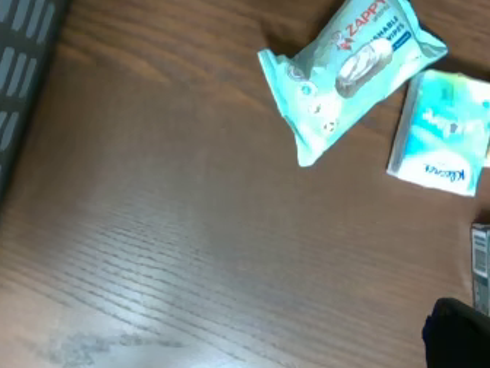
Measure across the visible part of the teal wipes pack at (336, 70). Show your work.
Actual span ≈ 10.4 cm
Endpoints: (280, 111), (415, 15)
Span in the image = sqrt((415 - 280)^2 + (111 - 15)^2) = 166 px
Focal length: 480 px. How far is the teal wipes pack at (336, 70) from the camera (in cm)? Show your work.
Depth = focal length * actual span / span in the image = 480 * 10.4 / 166 = 30.1 cm
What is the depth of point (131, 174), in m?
0.349
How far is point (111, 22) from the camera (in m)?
0.346
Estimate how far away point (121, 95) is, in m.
0.347
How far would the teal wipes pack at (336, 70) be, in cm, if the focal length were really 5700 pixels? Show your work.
Depth = focal length * actual span / span in the image = 5700 * 10.4 / 166 = 357.1 cm
